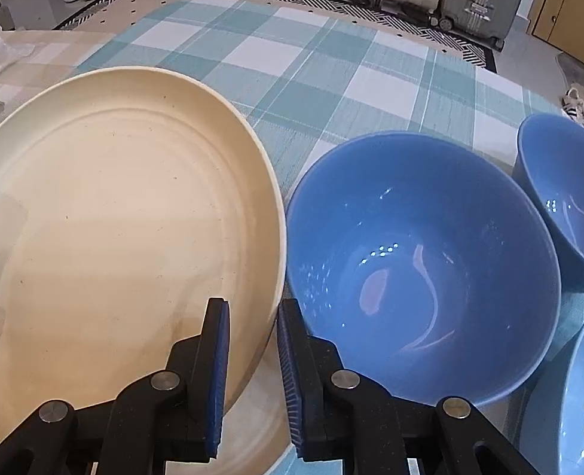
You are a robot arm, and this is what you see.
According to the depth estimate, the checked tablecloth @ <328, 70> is 39 cm from the camera.
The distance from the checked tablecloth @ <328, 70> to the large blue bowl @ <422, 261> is 26 cm.
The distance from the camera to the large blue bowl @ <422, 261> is 25 cm.
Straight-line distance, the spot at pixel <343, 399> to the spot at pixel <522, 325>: 16 cm.
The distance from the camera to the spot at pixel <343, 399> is 7 cm.
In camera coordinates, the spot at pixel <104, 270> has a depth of 15 cm.
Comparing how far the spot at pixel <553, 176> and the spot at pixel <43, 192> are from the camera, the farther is the spot at pixel <553, 176>.
